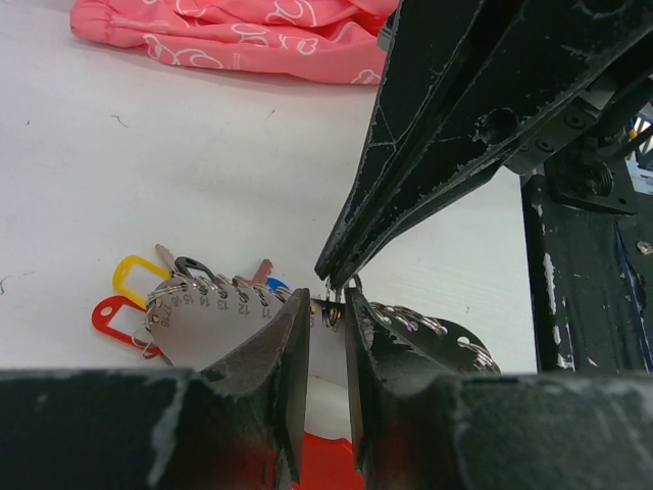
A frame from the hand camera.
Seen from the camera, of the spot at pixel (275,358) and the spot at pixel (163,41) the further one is the spot at pixel (163,41).
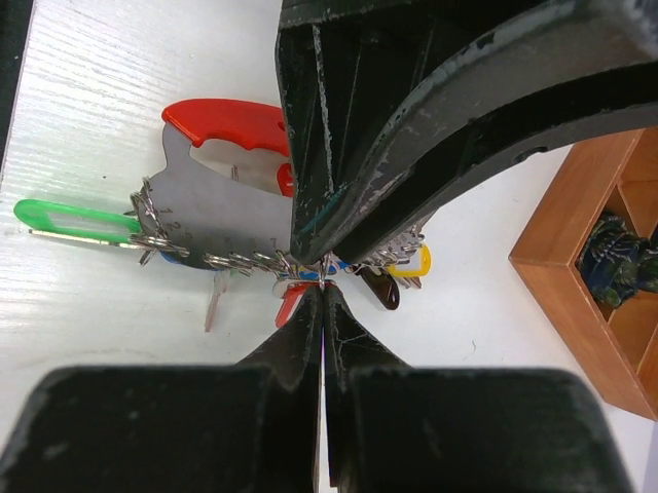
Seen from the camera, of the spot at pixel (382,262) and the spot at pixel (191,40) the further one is the spot at pixel (382,262).
